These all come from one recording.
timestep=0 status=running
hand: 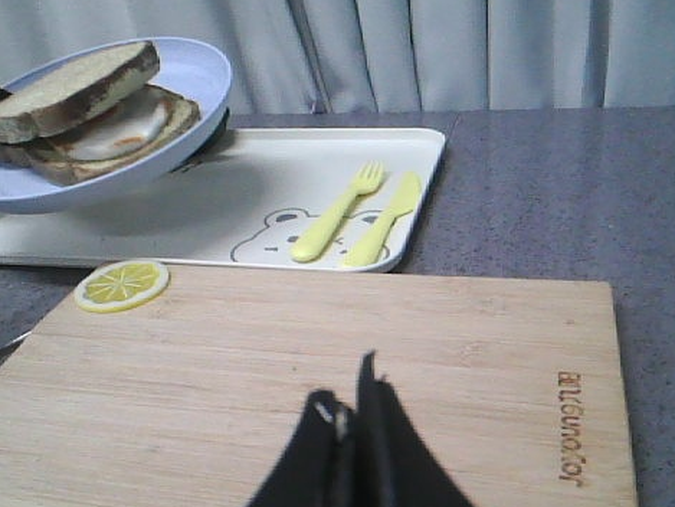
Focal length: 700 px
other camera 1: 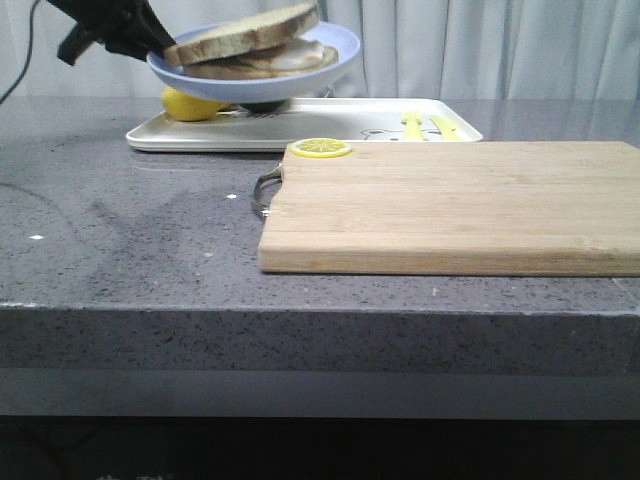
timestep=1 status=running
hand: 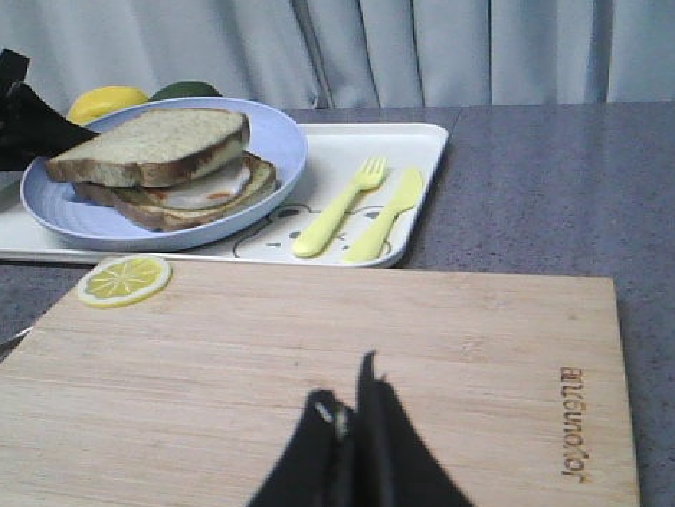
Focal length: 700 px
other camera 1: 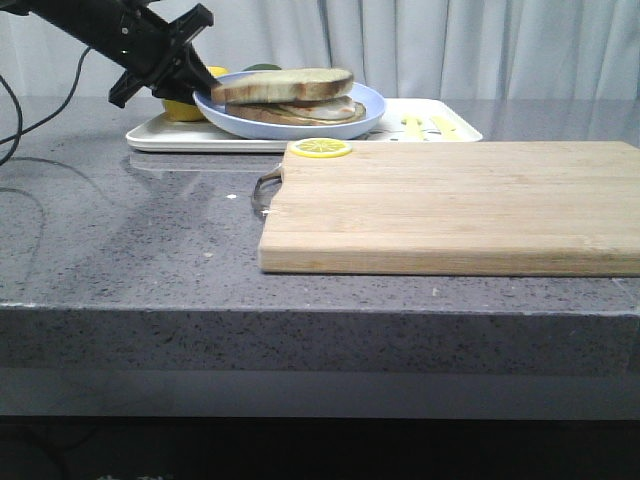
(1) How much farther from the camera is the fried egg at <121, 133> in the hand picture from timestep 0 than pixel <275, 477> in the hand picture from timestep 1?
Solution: 40.7 centimetres
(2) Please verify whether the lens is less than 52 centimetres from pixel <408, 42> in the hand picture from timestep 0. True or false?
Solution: false
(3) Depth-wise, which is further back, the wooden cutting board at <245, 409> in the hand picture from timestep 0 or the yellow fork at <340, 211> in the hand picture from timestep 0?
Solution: the yellow fork
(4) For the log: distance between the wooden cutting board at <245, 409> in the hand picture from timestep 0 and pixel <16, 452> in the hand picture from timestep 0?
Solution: roughly 10.6 centimetres
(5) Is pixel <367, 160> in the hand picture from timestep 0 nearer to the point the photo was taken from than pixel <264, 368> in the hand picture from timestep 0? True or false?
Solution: false
